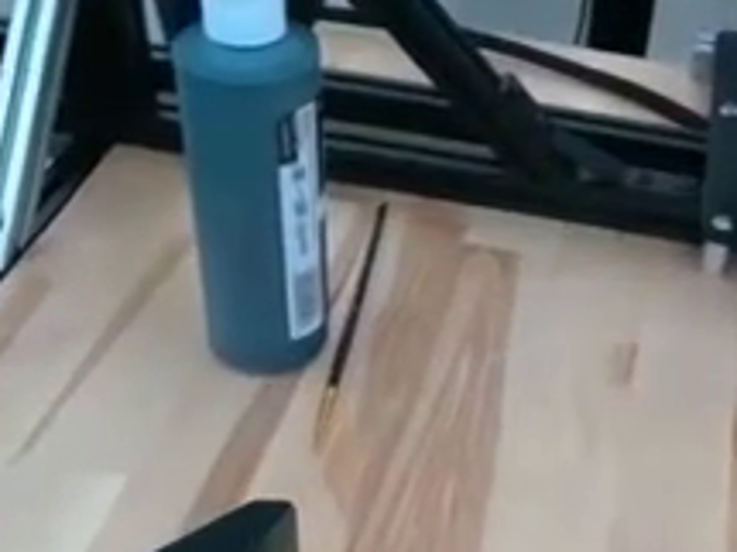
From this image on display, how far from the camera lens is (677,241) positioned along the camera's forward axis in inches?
21.23

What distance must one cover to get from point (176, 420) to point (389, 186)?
0.181m

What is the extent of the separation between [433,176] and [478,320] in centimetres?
10.0

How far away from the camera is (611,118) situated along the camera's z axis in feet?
1.934

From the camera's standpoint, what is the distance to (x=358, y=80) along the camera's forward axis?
2.037 ft

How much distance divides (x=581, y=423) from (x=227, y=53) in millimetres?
195

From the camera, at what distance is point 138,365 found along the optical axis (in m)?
0.474

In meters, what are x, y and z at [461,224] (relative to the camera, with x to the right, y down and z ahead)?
(0.047, -0.025, 0.550)

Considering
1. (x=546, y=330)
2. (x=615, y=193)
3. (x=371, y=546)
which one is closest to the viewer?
(x=371, y=546)

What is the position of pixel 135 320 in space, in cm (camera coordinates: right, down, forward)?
(-9.7, 2.0, 49.6)

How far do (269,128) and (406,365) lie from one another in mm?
126

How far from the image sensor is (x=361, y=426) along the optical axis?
17.48 inches

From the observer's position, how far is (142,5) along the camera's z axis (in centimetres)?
57.2

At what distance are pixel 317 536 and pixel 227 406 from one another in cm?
7.6

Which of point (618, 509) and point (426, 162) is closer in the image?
point (618, 509)

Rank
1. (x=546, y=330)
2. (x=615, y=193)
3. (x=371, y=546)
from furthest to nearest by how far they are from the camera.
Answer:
(x=615, y=193), (x=546, y=330), (x=371, y=546)

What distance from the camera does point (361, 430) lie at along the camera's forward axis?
44.2 centimetres

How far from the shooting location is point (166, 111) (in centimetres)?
59.9

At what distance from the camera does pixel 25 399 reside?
1.506ft

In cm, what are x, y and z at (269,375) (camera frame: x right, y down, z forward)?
(-3.9, 4.2, 46.8)

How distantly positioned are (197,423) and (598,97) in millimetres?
322

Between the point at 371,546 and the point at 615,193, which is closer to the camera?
the point at 371,546
